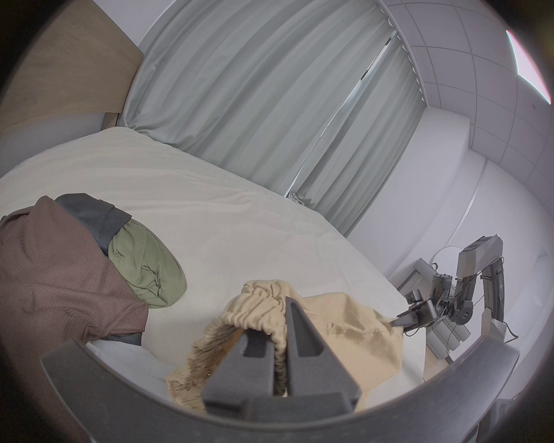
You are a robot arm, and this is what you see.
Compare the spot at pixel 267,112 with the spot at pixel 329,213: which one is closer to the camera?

spot at pixel 267,112

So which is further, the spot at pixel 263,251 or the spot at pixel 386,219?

spot at pixel 386,219

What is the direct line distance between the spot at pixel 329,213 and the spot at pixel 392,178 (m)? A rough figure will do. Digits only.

1.1

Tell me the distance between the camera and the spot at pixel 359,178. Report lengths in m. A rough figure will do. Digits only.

1.6

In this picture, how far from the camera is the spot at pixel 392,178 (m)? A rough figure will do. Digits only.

1.8

